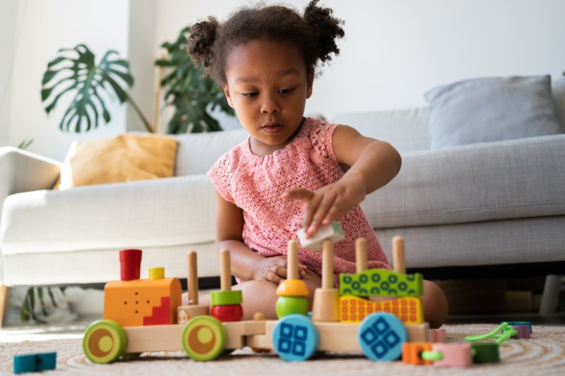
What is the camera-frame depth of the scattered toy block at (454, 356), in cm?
61.0
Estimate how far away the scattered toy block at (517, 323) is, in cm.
98.7
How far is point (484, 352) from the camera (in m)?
0.636
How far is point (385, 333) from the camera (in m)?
0.649
